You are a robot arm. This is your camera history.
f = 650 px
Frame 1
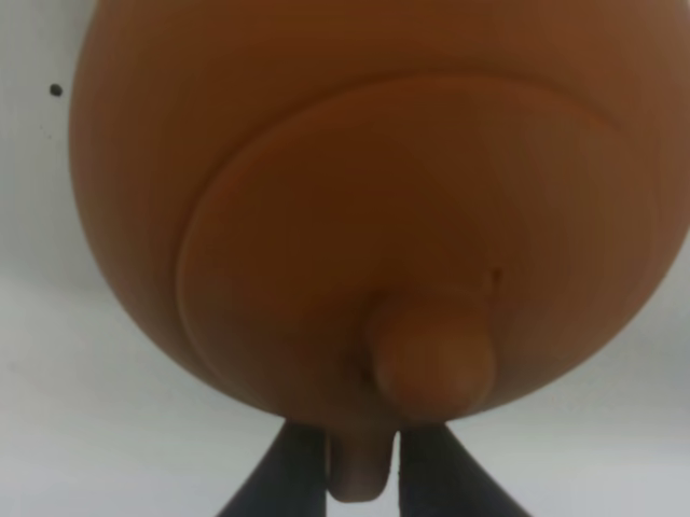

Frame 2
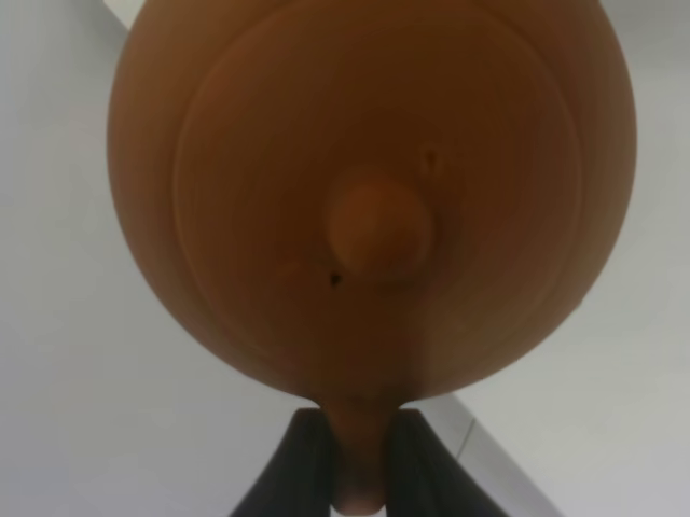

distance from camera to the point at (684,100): 187 mm
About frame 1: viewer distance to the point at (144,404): 202 mm
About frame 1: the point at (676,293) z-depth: 187 mm
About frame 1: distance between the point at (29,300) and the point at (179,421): 63 mm
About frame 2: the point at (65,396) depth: 311 mm
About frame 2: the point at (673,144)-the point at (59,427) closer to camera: the point at (673,144)
